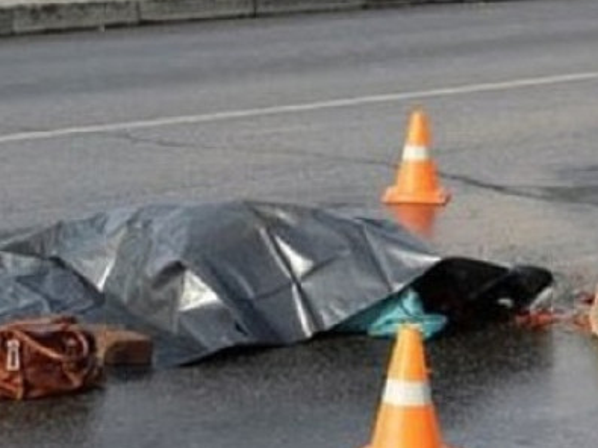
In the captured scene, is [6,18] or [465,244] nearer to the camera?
[465,244]

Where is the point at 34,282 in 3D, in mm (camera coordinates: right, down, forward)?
(-914, 201, 8214)

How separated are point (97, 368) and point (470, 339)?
1.28m

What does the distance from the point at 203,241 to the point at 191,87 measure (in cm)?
692

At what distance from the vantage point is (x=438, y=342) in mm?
7675

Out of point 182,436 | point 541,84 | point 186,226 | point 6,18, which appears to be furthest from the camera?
point 6,18

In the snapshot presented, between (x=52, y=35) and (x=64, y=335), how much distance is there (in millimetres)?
11378

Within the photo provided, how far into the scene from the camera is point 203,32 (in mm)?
18417

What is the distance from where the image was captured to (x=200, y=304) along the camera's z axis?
767 cm

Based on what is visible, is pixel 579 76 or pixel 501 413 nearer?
pixel 501 413

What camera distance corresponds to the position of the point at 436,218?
32.7 feet

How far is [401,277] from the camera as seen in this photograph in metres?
7.78

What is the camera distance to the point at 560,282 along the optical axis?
336 inches

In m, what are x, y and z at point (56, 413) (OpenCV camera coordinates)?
(-0.70, 0.55, 6.85)

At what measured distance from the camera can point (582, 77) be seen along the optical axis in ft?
49.4

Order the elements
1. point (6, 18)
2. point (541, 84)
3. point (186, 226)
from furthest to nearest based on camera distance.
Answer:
point (6, 18)
point (541, 84)
point (186, 226)

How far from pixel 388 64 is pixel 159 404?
30.3 feet

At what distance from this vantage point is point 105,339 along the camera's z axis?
7411 millimetres

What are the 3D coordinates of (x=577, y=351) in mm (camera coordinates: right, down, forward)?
(889, 408, 7572)

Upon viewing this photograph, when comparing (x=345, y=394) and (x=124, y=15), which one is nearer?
(x=345, y=394)

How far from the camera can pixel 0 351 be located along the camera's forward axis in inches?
276

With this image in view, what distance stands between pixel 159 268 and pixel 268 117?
18.1 feet

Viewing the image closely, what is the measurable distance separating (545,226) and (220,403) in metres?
3.03
